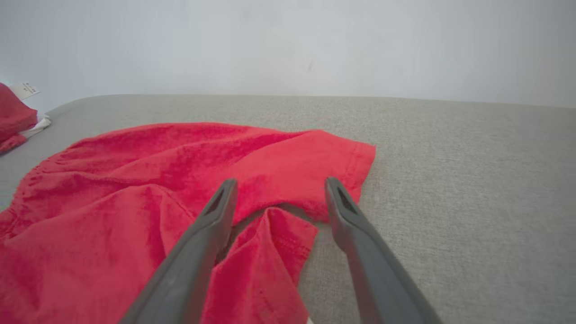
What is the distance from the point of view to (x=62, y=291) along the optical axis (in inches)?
5.12

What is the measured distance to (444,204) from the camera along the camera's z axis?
0.167 metres

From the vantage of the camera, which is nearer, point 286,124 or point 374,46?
point 286,124

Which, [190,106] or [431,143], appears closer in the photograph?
[431,143]

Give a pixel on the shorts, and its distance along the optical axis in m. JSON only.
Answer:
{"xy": [135, 189], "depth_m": 0.155}

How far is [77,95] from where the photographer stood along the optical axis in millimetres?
696

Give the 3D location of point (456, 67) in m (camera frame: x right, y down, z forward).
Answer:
(0.307, -0.208, 0.399)

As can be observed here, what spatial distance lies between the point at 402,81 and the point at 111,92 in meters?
0.800

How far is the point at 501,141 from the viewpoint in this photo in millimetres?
221

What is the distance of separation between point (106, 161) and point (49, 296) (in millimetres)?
115

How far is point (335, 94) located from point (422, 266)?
0.427 metres

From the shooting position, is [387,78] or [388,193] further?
[387,78]

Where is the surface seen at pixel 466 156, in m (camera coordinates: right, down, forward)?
(0.166, -0.022, 0.205)

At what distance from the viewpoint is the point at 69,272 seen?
135 mm

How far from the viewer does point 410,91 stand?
0.444 m

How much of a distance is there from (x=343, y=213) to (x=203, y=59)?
565 millimetres

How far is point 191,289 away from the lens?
62mm

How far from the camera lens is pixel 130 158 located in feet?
0.666
